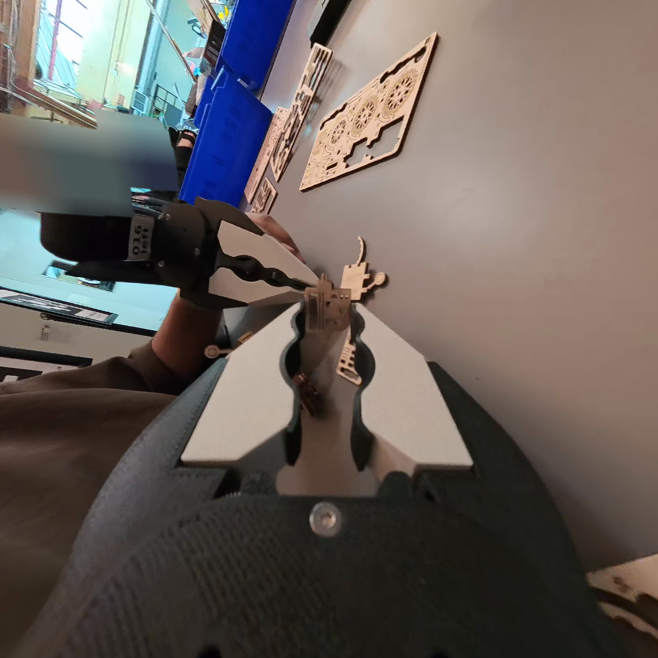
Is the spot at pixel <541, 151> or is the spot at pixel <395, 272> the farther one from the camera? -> It's the spot at pixel <395, 272>.
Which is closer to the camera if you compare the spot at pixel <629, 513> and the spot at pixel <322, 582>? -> I'd say the spot at pixel <322, 582>.
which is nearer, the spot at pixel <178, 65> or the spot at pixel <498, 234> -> Should be the spot at pixel <498, 234>.
